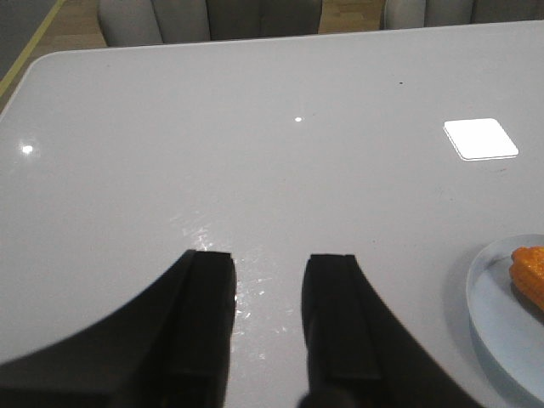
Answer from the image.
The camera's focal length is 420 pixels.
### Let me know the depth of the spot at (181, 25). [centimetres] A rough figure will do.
103 centimetres.

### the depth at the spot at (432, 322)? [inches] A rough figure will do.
15 inches.

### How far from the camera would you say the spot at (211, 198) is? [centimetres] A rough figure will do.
51 centimetres.

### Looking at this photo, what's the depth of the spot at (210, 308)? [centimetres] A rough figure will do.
9 centimetres.

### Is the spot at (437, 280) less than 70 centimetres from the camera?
Yes.

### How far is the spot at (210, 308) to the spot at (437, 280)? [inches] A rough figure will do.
15 inches.

